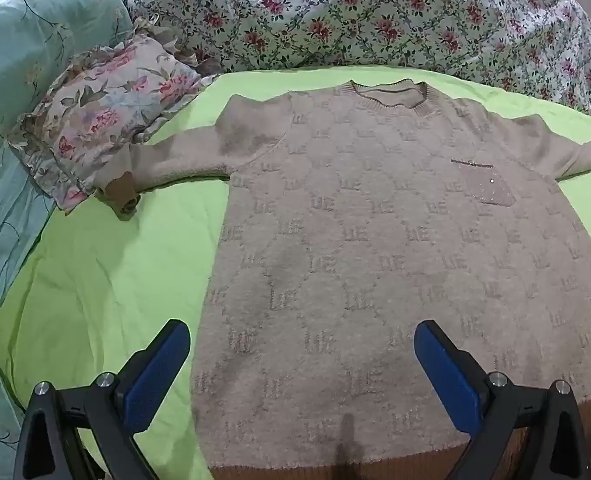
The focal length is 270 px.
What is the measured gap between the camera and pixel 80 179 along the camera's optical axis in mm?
366

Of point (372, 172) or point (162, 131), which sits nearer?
point (372, 172)

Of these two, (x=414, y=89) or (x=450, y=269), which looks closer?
(x=450, y=269)

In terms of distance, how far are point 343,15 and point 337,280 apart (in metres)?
0.516

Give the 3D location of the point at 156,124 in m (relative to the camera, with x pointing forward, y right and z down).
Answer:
(0.449, -0.277, -0.230)

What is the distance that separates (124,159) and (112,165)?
0.079 feet

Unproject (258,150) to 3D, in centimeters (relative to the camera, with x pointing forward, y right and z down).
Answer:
(36.1, -5.2, -12.5)

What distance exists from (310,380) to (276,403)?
0.033 m

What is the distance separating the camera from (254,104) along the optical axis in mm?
395

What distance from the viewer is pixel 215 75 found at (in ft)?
1.645

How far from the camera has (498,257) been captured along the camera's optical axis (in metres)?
0.227

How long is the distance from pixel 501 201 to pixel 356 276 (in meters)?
0.229

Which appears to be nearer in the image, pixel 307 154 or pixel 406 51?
pixel 307 154

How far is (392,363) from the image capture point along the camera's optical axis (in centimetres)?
18.5

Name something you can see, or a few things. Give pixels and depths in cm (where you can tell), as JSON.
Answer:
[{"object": "light blue cloth", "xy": [10, 81]}, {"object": "sweater", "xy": [395, 256], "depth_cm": 24.4}, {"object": "green sheet", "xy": [111, 265], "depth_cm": 27.7}, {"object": "flowered pillow", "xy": [102, 116], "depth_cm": 35.8}]

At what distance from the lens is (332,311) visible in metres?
0.218

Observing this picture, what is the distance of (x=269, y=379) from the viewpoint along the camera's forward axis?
0.193 metres

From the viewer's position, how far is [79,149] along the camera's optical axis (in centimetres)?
34.4
